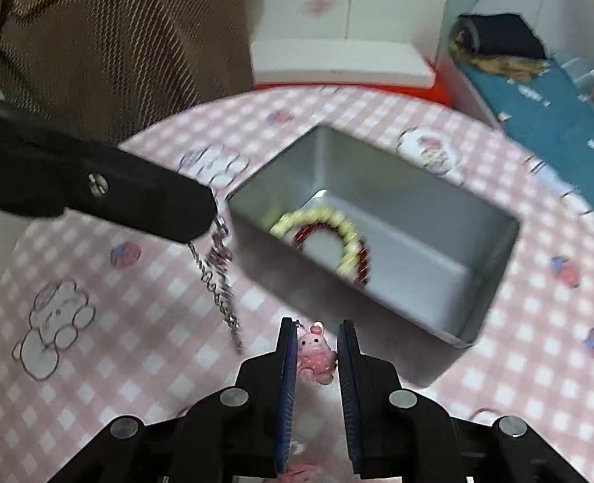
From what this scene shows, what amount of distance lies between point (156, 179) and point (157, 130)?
304mm

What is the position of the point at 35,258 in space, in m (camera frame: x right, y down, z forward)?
(-0.226, 0.015, 0.250)

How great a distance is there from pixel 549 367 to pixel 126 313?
28.7 centimetres

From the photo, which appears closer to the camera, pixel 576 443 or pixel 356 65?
pixel 576 443

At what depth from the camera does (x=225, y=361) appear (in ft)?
0.664

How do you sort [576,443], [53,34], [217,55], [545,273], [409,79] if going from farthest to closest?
[409,79]
[217,55]
[53,34]
[545,273]
[576,443]

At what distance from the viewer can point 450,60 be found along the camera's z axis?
3.696 feet

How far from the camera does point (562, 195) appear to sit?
277 mm

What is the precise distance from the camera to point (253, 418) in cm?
7.4

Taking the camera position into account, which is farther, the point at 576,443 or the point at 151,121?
the point at 151,121

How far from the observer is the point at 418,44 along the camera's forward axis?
4.017 ft

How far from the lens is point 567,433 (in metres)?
0.154

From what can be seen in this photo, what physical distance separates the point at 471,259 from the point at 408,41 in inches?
52.00

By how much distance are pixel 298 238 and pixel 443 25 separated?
1.335m

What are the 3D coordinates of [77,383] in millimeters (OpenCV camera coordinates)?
(-145, 92, 190)

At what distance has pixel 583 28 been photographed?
974 millimetres

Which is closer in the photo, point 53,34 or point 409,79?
point 53,34

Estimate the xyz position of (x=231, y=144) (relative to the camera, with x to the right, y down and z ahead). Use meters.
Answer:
(-0.062, -0.090, 0.324)

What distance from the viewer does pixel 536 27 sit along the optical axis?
3.432 feet

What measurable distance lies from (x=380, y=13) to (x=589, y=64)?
95.6cm

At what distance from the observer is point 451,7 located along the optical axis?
1053mm

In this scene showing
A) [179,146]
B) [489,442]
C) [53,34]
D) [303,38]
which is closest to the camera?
[489,442]

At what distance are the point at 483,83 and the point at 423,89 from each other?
0.203 meters
